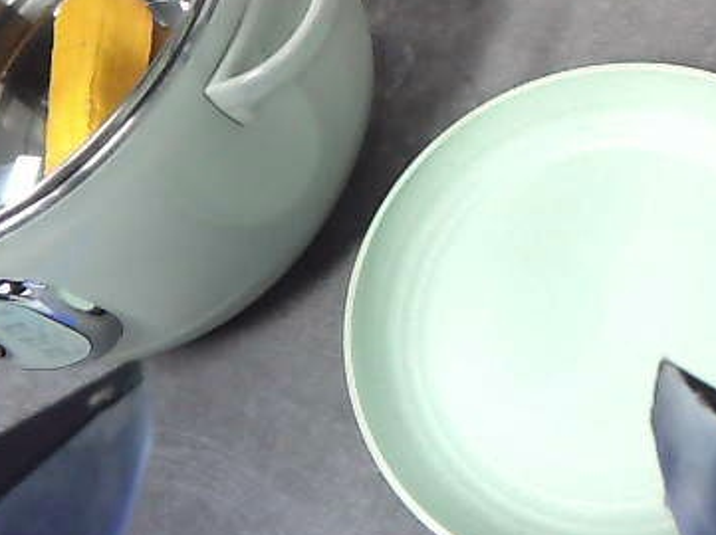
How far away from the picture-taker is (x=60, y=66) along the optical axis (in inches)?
15.96

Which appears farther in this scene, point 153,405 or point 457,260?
point 153,405

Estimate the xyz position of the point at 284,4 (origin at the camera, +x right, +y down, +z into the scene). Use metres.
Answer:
(-0.027, -0.097, 0.327)

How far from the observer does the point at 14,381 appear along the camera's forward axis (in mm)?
473

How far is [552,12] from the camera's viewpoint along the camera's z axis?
406mm

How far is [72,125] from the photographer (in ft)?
1.28

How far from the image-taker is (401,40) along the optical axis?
0.44 meters

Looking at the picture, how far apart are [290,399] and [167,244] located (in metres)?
0.10

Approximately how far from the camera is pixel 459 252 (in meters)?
0.38

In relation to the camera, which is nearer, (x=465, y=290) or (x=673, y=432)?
(x=673, y=432)

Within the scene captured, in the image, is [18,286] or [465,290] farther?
[465,290]

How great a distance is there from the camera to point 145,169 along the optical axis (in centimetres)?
31.2

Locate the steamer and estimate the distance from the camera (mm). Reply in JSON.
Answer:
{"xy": [179, 195], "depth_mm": 327}

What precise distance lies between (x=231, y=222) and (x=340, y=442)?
104 mm

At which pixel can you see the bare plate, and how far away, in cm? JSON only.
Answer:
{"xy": [623, 314], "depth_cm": 33.8}

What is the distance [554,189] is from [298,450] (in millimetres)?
155

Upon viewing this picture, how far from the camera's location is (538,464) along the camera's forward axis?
1.095 feet

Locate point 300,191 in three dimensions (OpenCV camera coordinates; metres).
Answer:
(-0.024, -0.032, 0.368)

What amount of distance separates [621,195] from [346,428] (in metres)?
0.15
